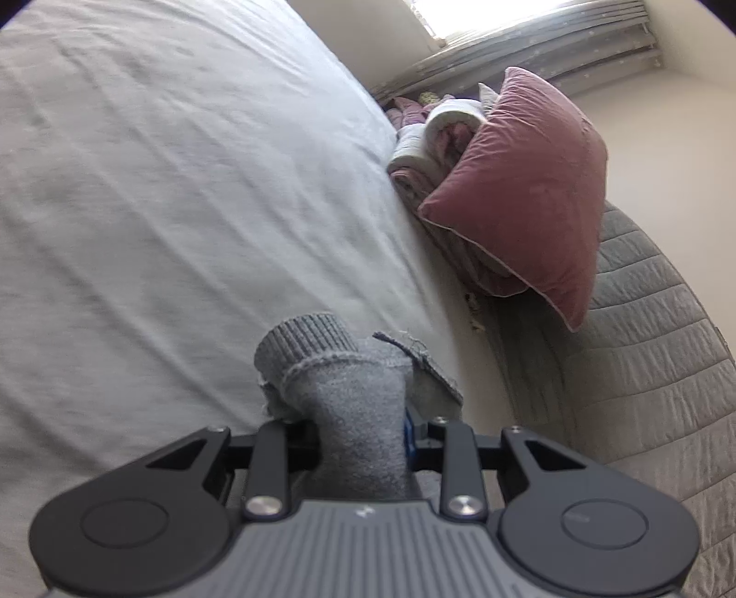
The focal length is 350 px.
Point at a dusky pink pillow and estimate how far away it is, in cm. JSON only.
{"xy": [525, 192], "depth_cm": 56.3}
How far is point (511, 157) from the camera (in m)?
0.569
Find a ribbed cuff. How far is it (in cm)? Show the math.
Pixel: (302, 337)
Opposite edges: (255, 366), (344, 326)
Apparent size = √((344 - 255)² + (366 - 326)²) = 98 px
Actual size ≈ 4.0 cm
Distance = focal length × actual size / apparent size = 350 × 4.0 / 98 = 14.3 cm
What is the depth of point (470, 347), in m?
0.634
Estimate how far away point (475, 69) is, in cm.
158.5
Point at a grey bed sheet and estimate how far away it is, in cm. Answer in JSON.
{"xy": [637, 391], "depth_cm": 58.6}
